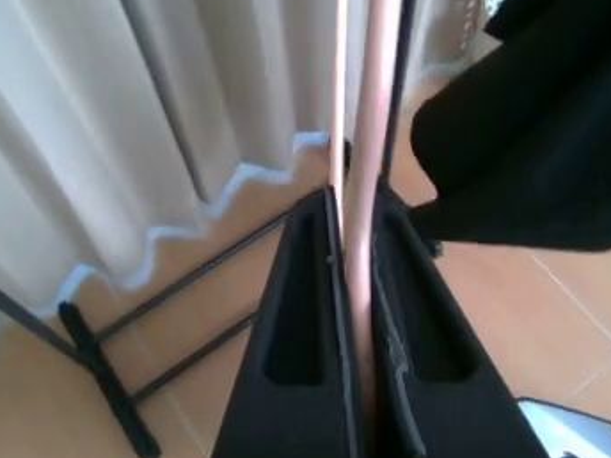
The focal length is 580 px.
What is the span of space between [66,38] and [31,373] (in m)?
0.76

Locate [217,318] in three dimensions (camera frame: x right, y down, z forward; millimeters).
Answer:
(-196, 200, 1296)

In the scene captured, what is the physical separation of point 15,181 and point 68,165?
9.9cm

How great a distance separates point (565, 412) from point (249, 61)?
2.703 feet

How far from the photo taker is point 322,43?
120.3cm

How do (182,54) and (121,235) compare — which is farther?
(121,235)

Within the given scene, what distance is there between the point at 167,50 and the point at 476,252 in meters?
0.80

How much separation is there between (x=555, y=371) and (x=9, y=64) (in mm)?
1144

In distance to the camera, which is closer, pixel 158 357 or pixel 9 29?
pixel 9 29

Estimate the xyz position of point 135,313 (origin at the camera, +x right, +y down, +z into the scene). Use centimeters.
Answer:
(-38.0, 18.9, 129.9)

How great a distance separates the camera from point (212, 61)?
1.09 metres

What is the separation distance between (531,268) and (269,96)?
697mm

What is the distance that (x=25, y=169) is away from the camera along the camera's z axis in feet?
3.29

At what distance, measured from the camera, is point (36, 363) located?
4.161 feet

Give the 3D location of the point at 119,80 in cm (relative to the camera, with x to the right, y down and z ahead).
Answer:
(-30.4, -24.3, 95.2)

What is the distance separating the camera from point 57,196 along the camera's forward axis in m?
1.06

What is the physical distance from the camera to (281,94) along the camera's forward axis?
49.05 inches

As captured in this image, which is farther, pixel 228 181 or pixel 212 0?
pixel 228 181

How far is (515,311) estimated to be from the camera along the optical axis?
1.26 metres

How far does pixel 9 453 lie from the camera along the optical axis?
3.861 feet

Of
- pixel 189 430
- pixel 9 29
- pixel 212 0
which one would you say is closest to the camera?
pixel 9 29

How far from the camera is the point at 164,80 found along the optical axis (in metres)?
1.00

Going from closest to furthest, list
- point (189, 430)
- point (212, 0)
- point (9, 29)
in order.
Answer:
point (9, 29) < point (212, 0) < point (189, 430)
